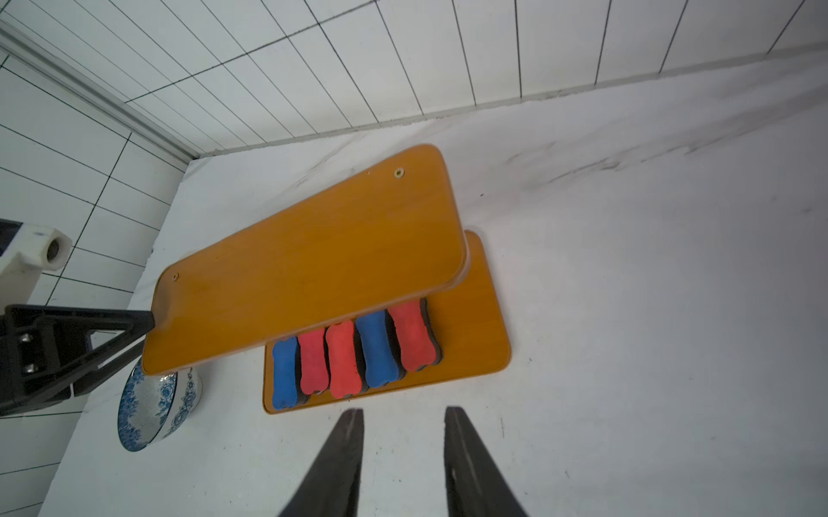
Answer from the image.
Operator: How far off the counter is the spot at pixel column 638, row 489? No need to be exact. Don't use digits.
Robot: Zero centimetres
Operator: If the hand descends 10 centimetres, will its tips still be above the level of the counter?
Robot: Yes
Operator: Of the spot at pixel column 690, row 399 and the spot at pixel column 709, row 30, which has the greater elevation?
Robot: The spot at pixel column 709, row 30
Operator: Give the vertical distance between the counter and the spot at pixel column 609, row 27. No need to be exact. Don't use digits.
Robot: Four centimetres
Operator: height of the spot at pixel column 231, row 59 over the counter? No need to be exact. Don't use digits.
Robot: Fourteen centimetres
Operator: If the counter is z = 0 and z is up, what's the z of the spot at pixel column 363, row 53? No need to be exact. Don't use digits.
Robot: Nine centimetres
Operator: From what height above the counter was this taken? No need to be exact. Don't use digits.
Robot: Twenty-nine centimetres
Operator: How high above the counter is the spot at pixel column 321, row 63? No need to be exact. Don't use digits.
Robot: Ten centimetres
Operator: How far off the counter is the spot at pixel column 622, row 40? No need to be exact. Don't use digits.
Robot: Three centimetres
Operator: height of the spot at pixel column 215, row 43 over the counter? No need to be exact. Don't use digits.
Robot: Sixteen centimetres
